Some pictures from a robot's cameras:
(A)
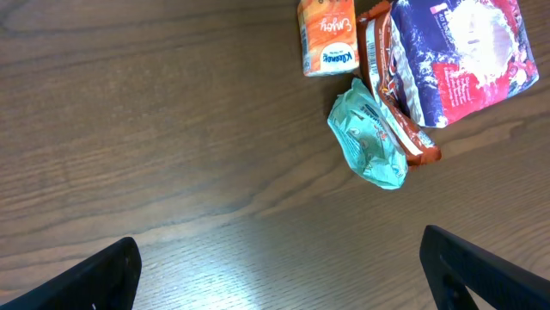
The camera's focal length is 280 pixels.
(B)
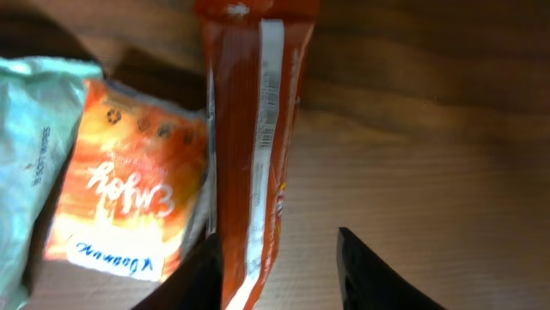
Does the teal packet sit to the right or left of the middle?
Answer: left
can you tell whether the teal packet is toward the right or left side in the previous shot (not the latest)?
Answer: right
